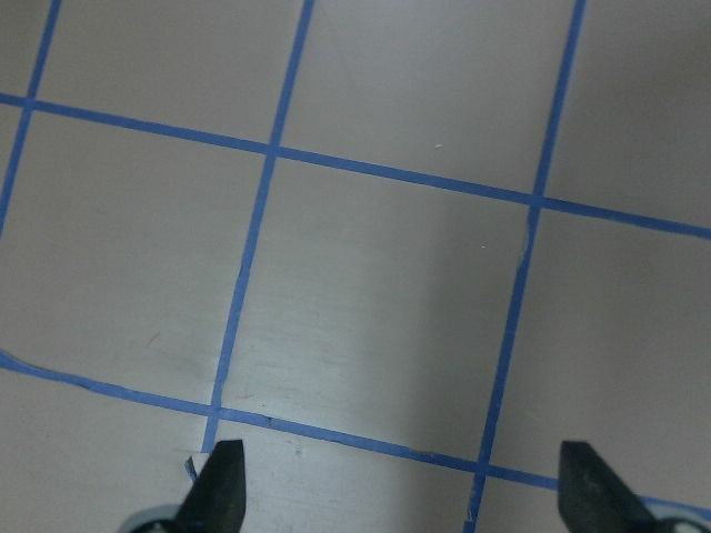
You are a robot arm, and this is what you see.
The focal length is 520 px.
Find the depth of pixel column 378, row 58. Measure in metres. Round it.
0.46 m
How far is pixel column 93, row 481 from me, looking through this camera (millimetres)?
464 mm
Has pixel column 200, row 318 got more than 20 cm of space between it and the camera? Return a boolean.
True
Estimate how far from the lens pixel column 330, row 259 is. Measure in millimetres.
460 mm
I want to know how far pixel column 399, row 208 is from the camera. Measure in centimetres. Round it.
46 cm
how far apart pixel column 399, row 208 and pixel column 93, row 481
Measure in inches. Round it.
15 in
